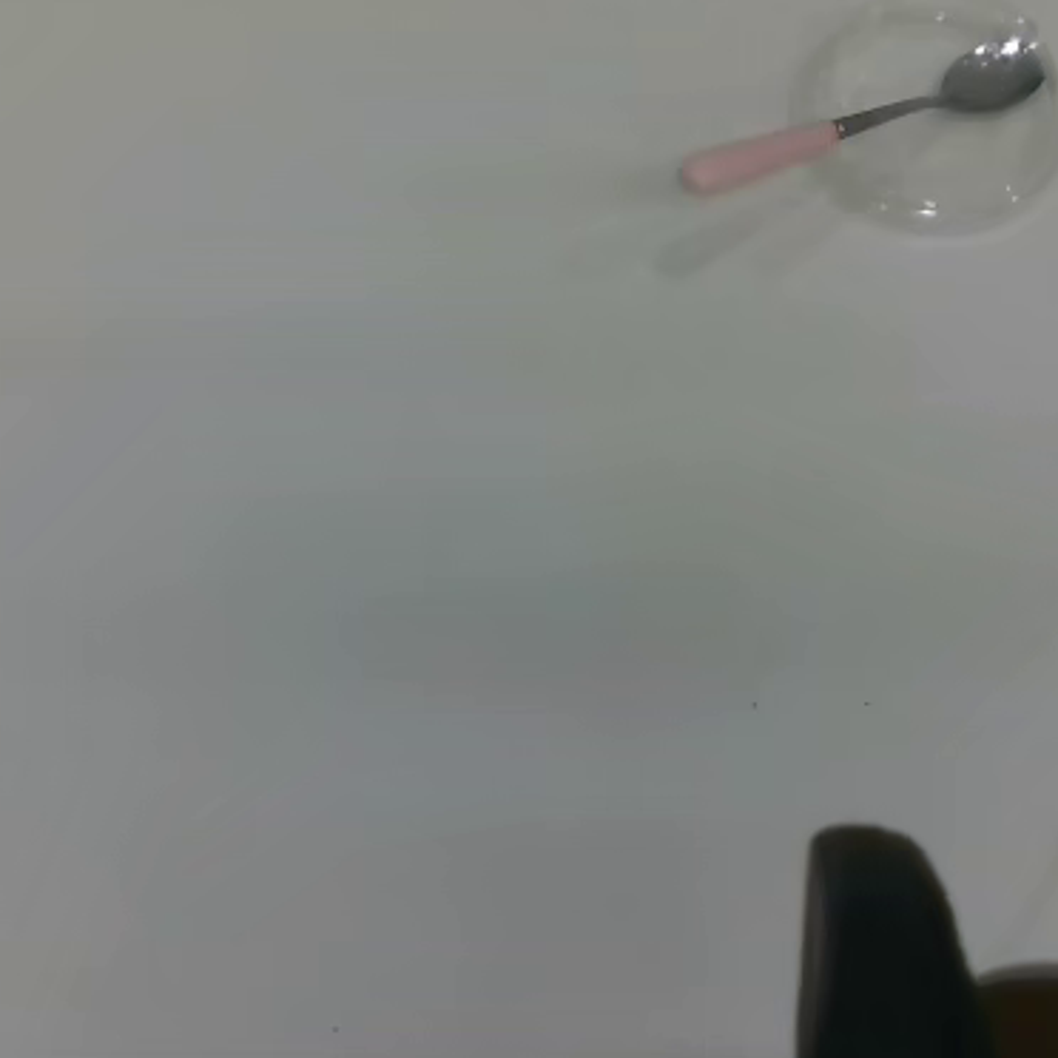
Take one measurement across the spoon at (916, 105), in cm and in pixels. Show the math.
Real size ≈ 12.6 cm
Edge pixels: (691, 192), (1039, 59)
Apparent size = √((1039 - 691)² + (192 - 59)²) = 373 px
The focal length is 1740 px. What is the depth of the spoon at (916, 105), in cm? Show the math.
Depth = focal length × real size / apparent size = 1740 × 12.6 / 373 = 58.8 cm
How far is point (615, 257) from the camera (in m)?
0.549
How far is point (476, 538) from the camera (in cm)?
50.7
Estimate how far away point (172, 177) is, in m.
0.562
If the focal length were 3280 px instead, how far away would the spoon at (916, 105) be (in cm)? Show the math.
Depth = focal length × real size / apparent size = 3280 × 12.6 / 373 = 110.8 cm
